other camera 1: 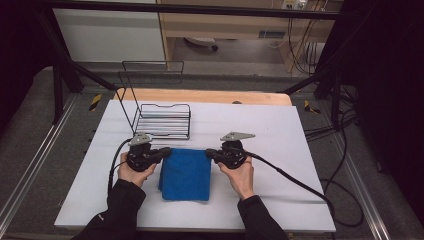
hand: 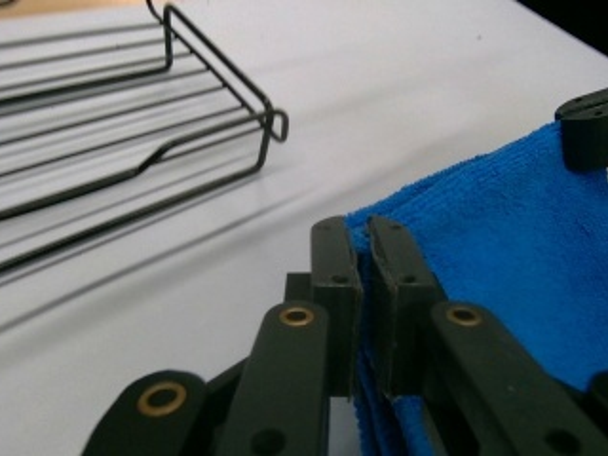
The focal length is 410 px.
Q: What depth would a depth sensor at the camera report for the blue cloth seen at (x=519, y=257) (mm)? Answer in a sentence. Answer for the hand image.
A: It's roughly 163 mm from the lens.
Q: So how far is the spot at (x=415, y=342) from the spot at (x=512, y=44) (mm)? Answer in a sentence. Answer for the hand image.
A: My estimate is 447 mm.
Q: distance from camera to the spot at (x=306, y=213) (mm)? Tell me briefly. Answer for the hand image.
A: About 222 mm from the camera.
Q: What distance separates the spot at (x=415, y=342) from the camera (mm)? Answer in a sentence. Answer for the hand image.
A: I'd estimate 76 mm.
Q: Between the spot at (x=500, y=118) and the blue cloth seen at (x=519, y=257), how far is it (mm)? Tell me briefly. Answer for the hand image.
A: Close to 200 mm.
